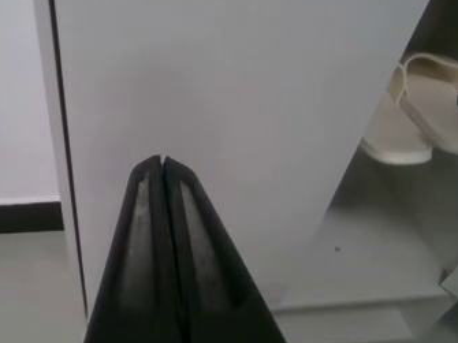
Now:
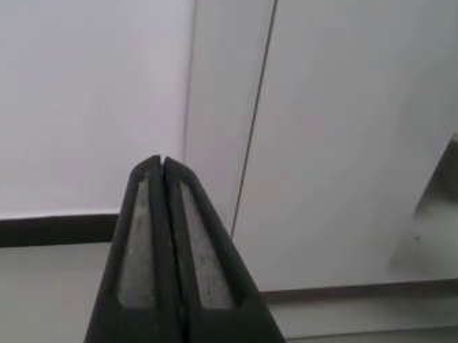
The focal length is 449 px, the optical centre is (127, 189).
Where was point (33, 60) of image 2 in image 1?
out of view
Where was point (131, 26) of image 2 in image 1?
out of view
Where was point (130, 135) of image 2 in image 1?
out of view
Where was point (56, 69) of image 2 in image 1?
out of view
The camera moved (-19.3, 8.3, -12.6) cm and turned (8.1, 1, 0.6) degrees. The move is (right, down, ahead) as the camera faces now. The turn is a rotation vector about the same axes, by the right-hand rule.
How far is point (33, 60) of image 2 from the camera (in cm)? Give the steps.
Match in image 1: out of view, so can't triangulate
Depth ~ 66.4 cm
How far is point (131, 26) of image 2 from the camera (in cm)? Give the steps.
Match in image 1: out of view, so can't triangulate
Depth ~ 65.0 cm
